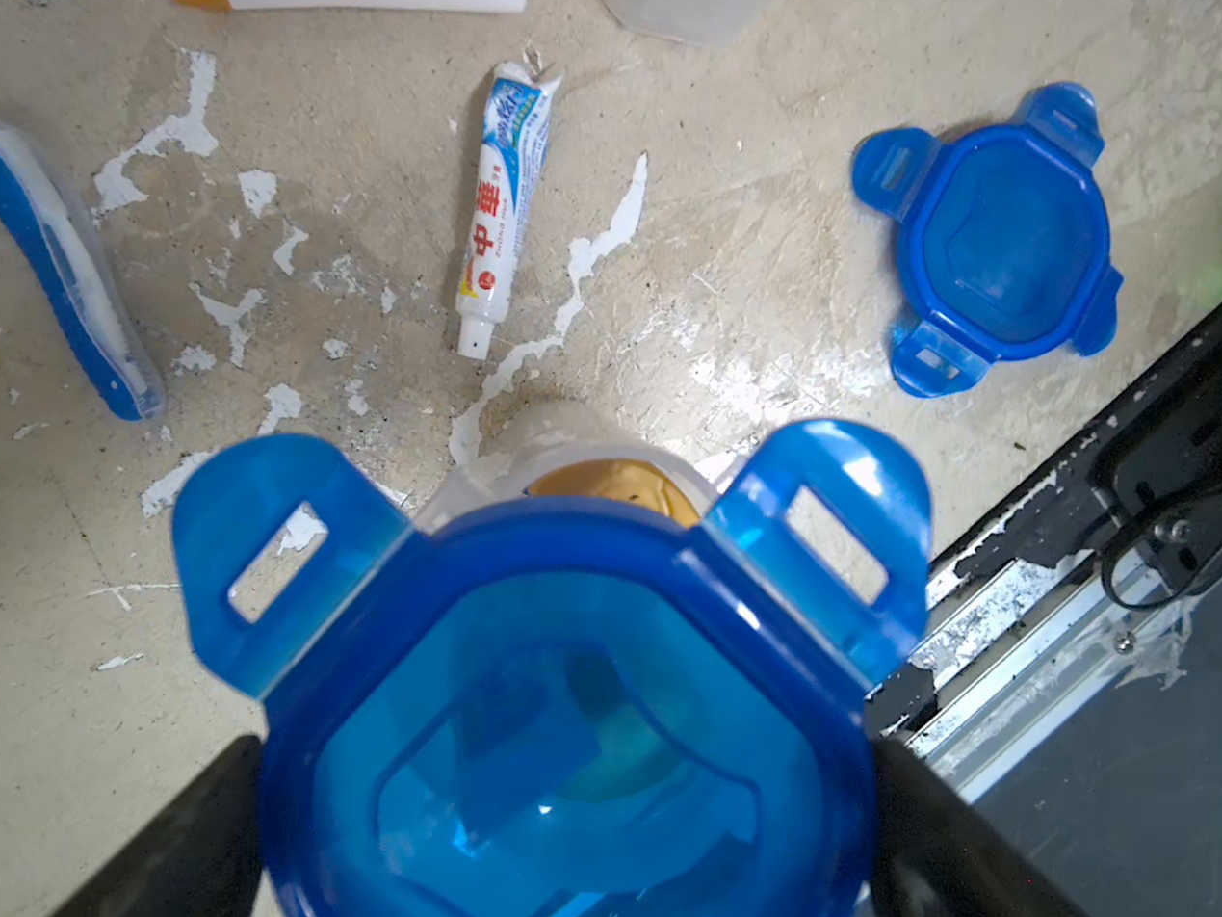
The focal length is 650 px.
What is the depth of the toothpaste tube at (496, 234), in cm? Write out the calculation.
True size ≈ 10.9 cm
Edge pixels: (475, 359), (528, 54)
Size in the image = sqrt((528 - 475)^2 + (359 - 54)^2) = 310 px
Depth = focal length * true size / size in the image = 650 * 10.9 / 310 = 22.9 cm
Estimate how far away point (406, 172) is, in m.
0.242
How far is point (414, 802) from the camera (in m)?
0.087
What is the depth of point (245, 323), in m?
0.243
